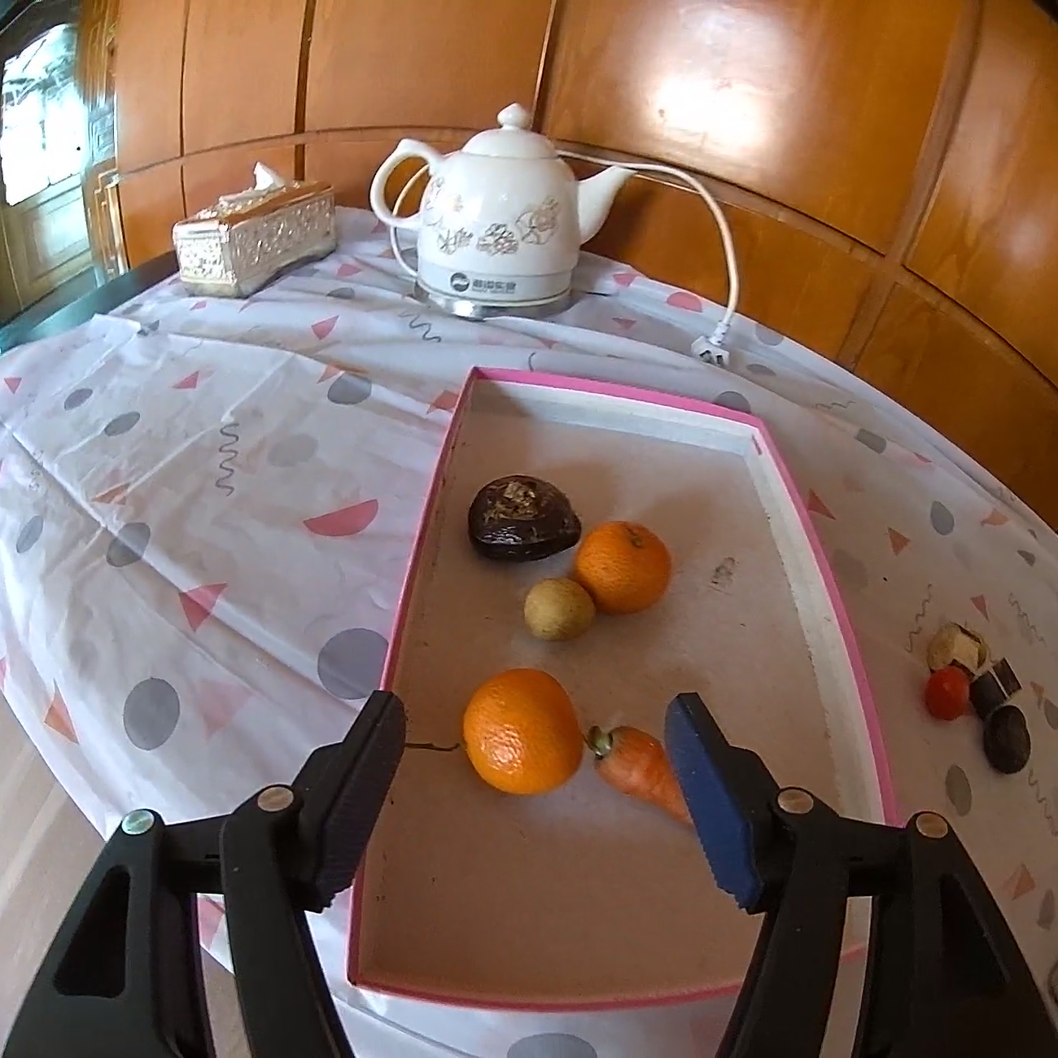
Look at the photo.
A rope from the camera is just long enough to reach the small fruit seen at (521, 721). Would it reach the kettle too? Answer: No.
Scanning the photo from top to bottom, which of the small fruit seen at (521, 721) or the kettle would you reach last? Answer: The small fruit.
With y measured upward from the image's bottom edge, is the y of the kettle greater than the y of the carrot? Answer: Yes.
